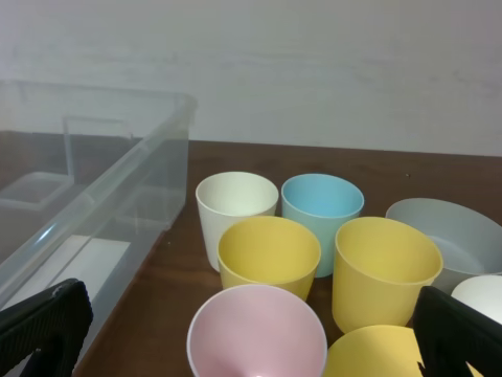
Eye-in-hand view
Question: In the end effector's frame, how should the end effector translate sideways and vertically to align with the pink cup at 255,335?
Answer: 0.005 metres to the right, then 0.116 metres down.

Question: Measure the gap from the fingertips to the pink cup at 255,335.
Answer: 0.150 metres.

